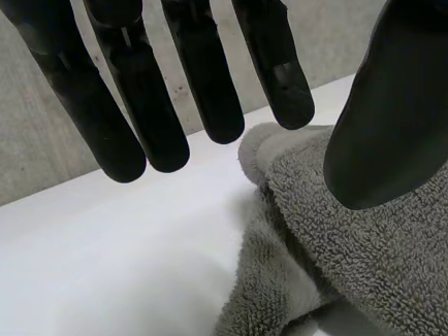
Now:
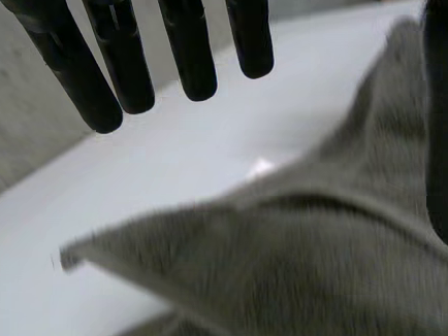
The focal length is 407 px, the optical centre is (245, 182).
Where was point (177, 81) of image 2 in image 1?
[269, 107]
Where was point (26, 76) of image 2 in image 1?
hidden
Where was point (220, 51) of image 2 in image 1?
[321, 85]
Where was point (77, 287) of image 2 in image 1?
[103, 317]
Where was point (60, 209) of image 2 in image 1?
[113, 213]
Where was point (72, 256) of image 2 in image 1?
moved
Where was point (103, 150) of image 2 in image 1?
hidden
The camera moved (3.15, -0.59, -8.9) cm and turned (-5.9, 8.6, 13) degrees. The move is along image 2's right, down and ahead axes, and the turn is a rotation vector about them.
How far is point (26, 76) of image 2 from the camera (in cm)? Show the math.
Match in image 1: hidden, so can't triangulate
Depth ≈ 63.3 cm
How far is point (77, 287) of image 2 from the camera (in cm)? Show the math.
Match in image 1: (103, 317)
Lens distortion: small
With the camera's turn undone = (103, 317) rotated by (5.9, -8.6, -13) degrees = (68, 315)
Shift in y = 315 − 287 = 28 px
Pixels from centre = 315 − 182 = 133 px
Depth = (focal length × move down − pixels from centre × move ahead) / shift = (407 × (-0.59) − 133 × (-8.9)) / 28 = (-240.13 − (-1183.7)) / 28 = 943.57 / 28 = 33.7 cm
